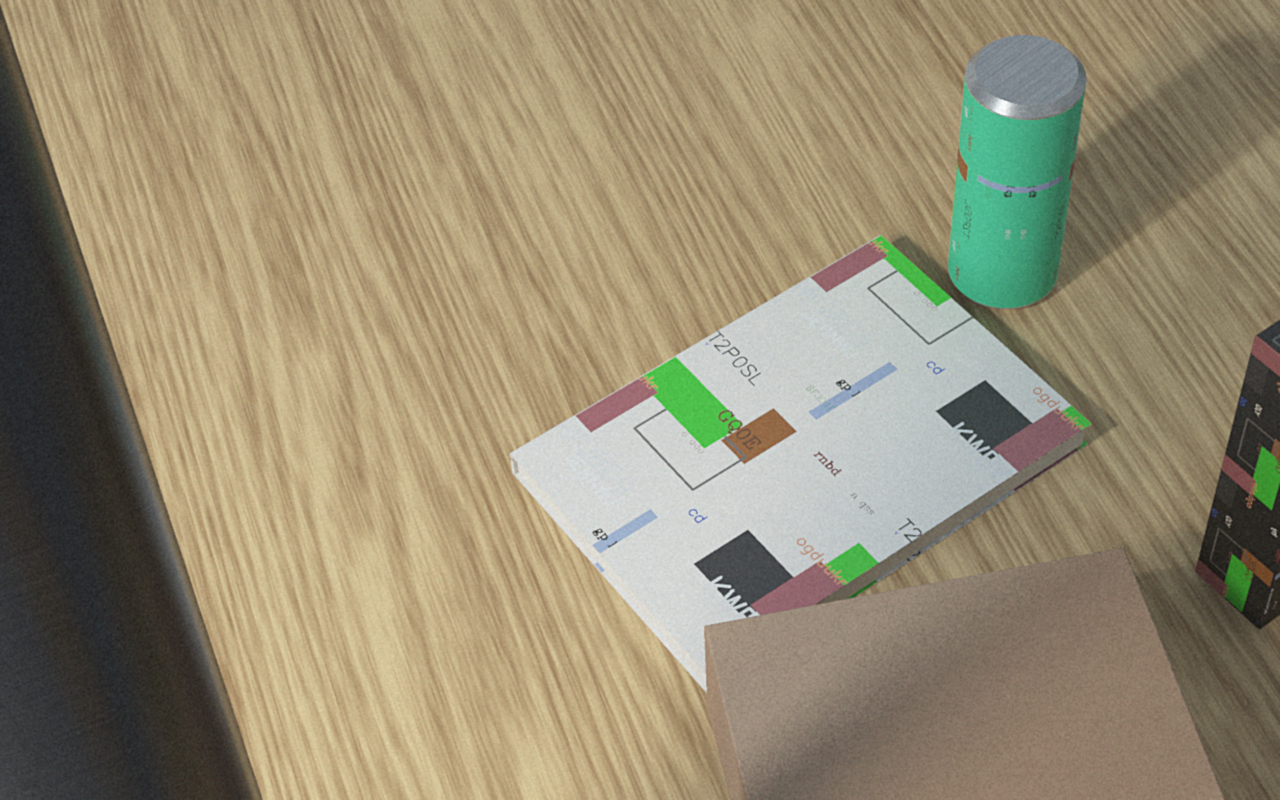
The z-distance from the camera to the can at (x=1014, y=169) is 1.016 m.
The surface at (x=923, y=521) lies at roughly 1.000 m from the camera.
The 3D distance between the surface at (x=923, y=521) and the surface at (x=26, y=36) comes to 0.580 m.
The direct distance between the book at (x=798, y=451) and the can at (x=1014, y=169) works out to 0.158 m.
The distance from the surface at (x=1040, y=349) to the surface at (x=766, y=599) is 0.200 m.
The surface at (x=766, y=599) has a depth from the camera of 0.978 m.
